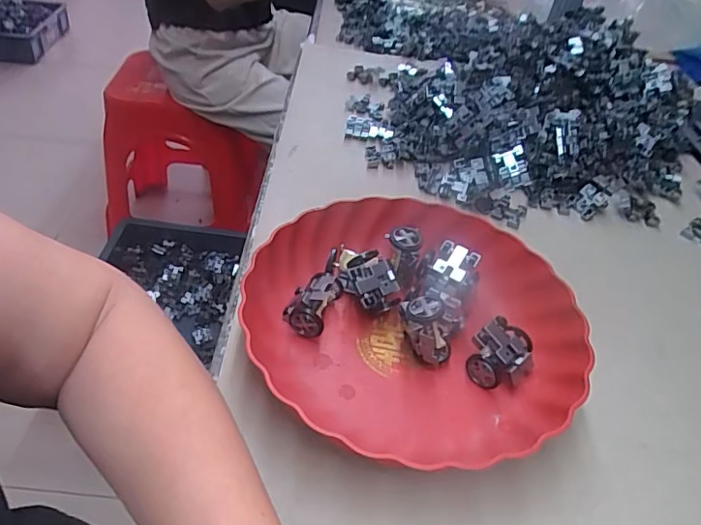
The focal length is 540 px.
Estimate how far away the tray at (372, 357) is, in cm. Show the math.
Edges: (241, 327), (590, 329)
Physical size ≈ 27.2 cm
Size in pixels = √((590 - 241)² + (329 - 327)²) = 349 px
Depth = focal length · physical size / size in pixels = 540 · 27.2 / 349 = 42.1 cm
